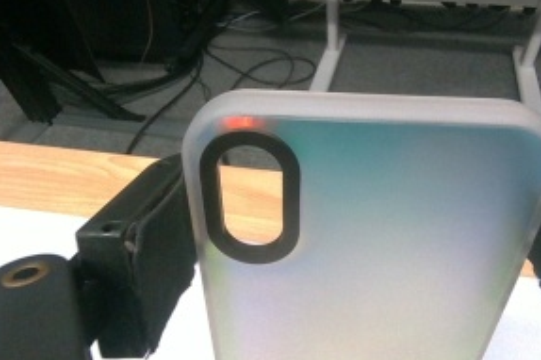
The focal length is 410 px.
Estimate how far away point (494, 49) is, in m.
1.69
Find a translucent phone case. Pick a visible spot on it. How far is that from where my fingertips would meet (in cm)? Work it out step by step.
Where the fingertips would meet: at (350, 177), depth ≈ 11.2 cm
Translucent phone case: at (372, 247), depth ≈ 8.1 cm
Forward = object depth − fingertip depth = 8.1 − 11.2 = -3.1 cm
Right of the fingertips ≈ 0.2 cm
Down from the fingertips ≈ 1.2 cm
Distance = √(forward² + right² + down²) = √((-3.1)² + 0.2² + 1.2²) = 3.3 cm
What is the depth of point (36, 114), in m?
1.43
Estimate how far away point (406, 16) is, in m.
1.91
